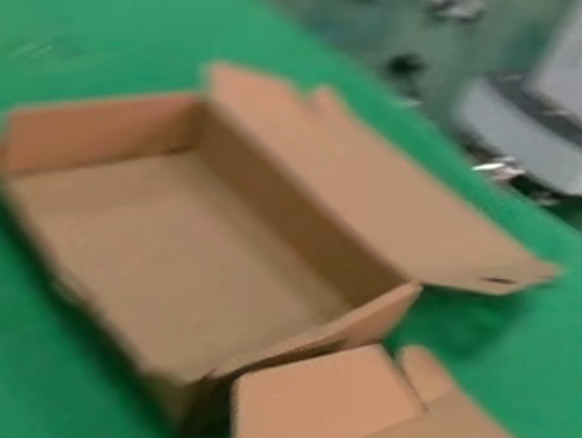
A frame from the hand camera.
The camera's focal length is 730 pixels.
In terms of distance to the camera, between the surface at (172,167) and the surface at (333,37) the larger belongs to the surface at (333,37).
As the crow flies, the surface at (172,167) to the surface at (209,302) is 15 centimetres.
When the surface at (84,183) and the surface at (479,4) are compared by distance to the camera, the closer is the surface at (84,183).
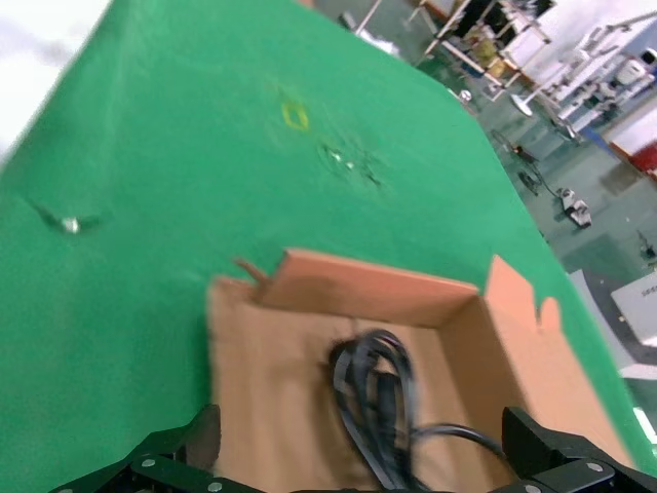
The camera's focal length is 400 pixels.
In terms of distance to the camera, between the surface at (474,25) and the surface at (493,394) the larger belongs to the surface at (474,25).
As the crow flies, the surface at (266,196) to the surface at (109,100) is 13 centimetres.
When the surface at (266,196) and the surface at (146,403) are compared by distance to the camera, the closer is the surface at (146,403).
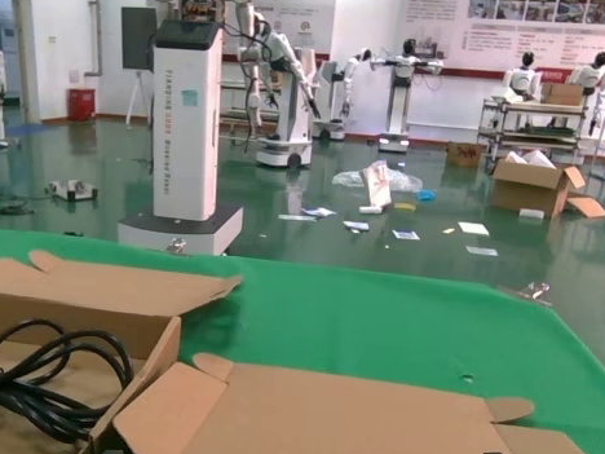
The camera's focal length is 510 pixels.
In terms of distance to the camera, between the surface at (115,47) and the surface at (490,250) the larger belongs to the surface at (115,47).
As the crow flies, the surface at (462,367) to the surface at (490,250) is 320 centimetres.
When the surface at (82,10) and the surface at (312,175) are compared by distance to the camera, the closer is the surface at (312,175).
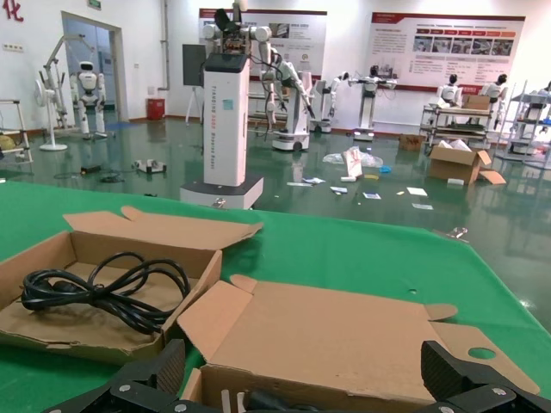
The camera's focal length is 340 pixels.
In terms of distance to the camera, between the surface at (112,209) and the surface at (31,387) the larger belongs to the surface at (112,209).
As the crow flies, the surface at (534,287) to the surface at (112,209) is 240 centimetres.
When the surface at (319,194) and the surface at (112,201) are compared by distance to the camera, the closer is the surface at (112,201).
